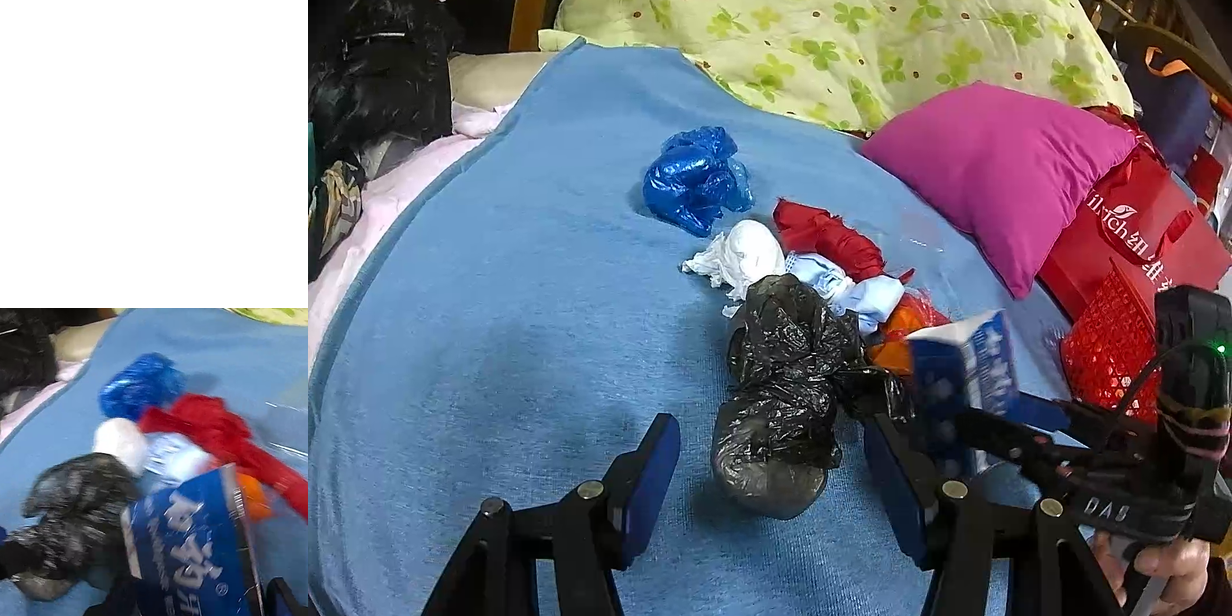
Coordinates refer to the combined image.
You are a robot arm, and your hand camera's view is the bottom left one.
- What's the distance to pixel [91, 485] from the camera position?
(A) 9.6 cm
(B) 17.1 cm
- B
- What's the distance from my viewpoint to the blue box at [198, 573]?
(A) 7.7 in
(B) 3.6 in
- B
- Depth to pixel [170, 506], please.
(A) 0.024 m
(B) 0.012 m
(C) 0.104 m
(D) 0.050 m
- C
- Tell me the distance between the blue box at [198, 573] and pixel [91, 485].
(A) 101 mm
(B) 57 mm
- A
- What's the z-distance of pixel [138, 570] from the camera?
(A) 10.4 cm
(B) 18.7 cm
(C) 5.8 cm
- A
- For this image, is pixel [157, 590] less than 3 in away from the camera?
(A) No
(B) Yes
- A
